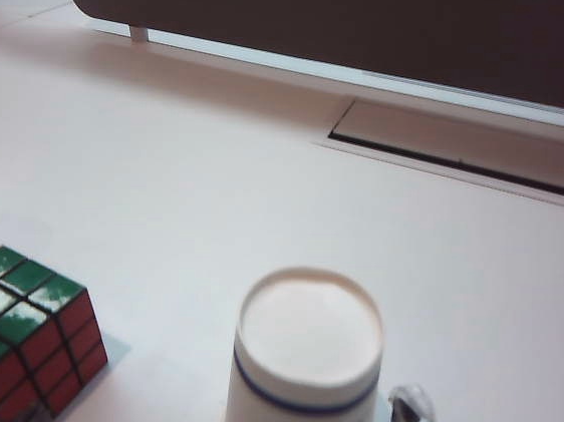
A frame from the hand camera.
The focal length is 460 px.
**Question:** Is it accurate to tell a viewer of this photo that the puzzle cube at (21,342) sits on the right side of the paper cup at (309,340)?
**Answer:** no

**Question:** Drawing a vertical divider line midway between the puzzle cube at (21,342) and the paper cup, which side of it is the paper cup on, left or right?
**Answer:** right

